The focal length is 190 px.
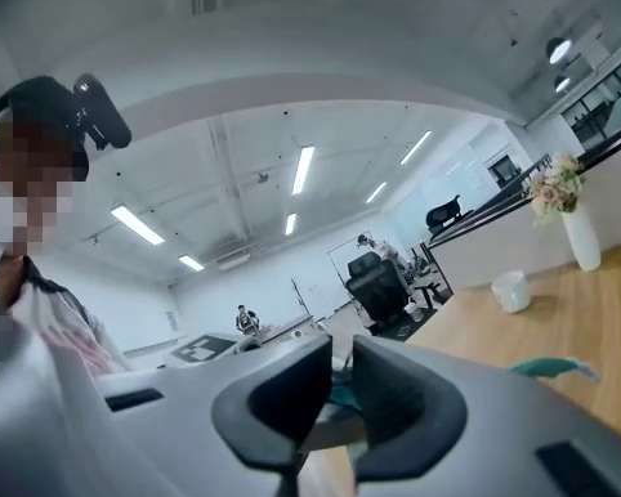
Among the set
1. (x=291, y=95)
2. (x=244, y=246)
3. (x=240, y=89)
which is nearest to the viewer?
(x=240, y=89)

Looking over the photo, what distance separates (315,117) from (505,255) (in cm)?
312.1

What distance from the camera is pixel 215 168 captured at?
112.69 inches

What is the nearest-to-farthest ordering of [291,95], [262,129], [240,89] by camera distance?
[240,89] < [291,95] < [262,129]

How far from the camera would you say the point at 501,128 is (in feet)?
8.142

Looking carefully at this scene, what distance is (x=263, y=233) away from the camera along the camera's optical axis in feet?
17.452

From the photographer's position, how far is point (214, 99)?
2.745 feet

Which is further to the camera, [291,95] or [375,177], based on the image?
[375,177]

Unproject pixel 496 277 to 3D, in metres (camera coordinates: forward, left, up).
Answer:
(0.539, -0.708, -0.123)

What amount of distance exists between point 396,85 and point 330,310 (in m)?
4.817

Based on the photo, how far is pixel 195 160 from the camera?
8.339ft

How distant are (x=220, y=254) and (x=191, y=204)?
2.080 m

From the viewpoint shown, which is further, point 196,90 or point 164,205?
point 164,205

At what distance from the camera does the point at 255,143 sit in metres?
2.779

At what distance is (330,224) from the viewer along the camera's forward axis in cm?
560.3

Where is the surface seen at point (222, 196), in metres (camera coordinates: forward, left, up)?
(3.518, 1.687, 0.966)

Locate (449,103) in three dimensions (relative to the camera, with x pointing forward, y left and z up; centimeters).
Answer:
(153.0, -153.3, 168.1)

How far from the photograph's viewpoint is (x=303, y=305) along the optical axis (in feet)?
16.424

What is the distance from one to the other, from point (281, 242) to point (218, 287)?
213.7 cm

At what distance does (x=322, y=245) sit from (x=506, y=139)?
5.367 m

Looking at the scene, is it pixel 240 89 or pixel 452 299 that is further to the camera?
pixel 240 89

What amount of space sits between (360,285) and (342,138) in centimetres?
289.0

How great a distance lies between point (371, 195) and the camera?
5089mm
